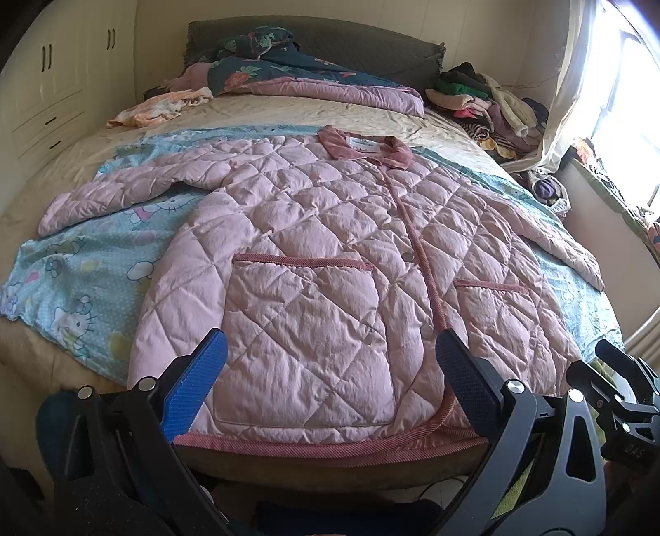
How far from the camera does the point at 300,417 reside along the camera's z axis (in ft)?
0.554

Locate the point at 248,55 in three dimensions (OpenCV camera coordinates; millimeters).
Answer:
(-475, -1228, 1074)

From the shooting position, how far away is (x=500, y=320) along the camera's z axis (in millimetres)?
242

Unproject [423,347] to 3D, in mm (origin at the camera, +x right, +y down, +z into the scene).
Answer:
(90, 80, 221)

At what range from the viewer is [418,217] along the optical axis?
0.364 m

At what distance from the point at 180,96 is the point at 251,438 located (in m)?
1.317

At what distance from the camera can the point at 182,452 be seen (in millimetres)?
133

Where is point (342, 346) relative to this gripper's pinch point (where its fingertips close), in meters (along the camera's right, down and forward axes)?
(0.011, 0.036, 0.078)

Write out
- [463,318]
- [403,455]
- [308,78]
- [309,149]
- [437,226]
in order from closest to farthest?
[403,455] → [463,318] → [437,226] → [309,149] → [308,78]

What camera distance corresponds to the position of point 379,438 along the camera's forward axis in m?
0.169

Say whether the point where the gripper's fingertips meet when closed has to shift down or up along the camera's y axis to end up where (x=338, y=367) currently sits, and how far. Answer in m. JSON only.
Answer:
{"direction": "down", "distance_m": 0.051}

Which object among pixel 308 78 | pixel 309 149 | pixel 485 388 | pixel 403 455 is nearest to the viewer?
pixel 485 388

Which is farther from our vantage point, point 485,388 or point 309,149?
point 309,149

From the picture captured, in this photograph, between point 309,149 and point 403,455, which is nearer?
point 403,455

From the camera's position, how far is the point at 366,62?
5.010ft

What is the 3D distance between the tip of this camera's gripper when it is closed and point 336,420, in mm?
97

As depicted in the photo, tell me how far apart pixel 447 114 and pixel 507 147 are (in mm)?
529

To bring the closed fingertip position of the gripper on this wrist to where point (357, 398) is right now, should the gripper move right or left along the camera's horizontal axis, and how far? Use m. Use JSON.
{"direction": "right", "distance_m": 0.022}

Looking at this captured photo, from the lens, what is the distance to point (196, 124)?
2.221ft

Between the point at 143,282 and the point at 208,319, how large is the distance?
0.370 ft

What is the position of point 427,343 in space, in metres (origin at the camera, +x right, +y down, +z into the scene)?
(0.095, 0.078, 0.225)

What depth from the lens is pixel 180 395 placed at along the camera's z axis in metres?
0.064

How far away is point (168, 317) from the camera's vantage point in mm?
188

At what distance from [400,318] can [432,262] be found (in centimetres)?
9.8

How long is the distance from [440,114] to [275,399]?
6.679 ft

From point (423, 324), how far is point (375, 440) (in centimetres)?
12.2

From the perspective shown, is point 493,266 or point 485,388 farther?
point 493,266
